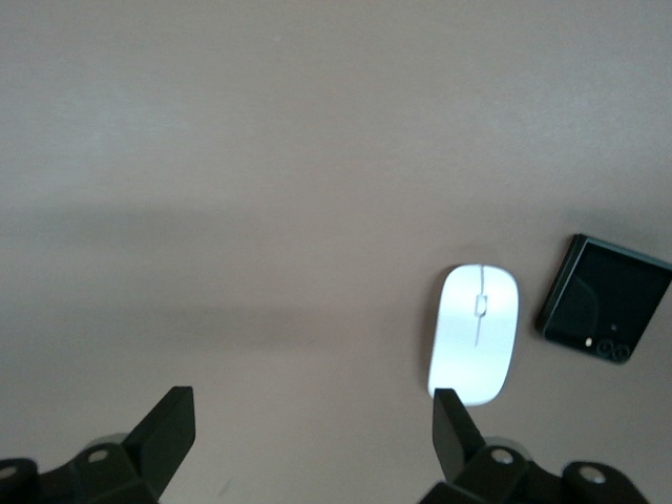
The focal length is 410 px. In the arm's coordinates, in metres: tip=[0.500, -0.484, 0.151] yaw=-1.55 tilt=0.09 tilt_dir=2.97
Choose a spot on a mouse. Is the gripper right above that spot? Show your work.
Mouse: pixel (475, 334)
Spot straight below the gripper: (329, 302)
Gap right in the picture: about 0.106 m
Gap up in the picture: about -0.017 m
Picture right, in the arm's axes = (cos(yaw), sin(yaw)) = (cos(-1.55), sin(-1.55)) = (0.021, -1.000)
Picture up, in the arm's axes = (-sin(yaw), cos(yaw)) = (1.000, 0.021)
Move = gap right * picture right + gap up * picture up = 0.106 * (0.021, -1.000) + (-0.017) * (1.000, 0.021) = (-0.015, -0.106) m
Goal = tip + move = (0.500, -0.484) + (-0.015, -0.106) = (0.485, -0.590) m
Distance to move = sqrt((-0.015)^2 + (-0.106)^2) = 0.107 m
Lined up (within 0.02 m)? 0.107 >= 0.02, so no
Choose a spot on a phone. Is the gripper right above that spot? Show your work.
Phone: pixel (607, 313)
Spot straight below the gripper: (329, 302)
Gap right in the picture: about 0.204 m
Gap up in the picture: about -0.006 m
Picture right, in the arm's axes = (cos(yaw), sin(yaw)) = (cos(-1.55), sin(-1.55)) = (0.021, -1.000)
Picture up, in the arm's axes = (-sin(yaw), cos(yaw)) = (1.000, 0.021)
Move = gap right * picture right + gap up * picture up = 0.204 * (0.021, -1.000) + (-0.006) * (1.000, 0.021) = (-0.002, -0.204) m
Goal = tip + move = (0.500, -0.484) + (-0.002, -0.204) = (0.498, -0.688) m
Distance to move = sqrt((-0.002)^2 + (-0.204)^2) = 0.204 m
Lined up (within 0.02 m)? 0.204 >= 0.02, so no
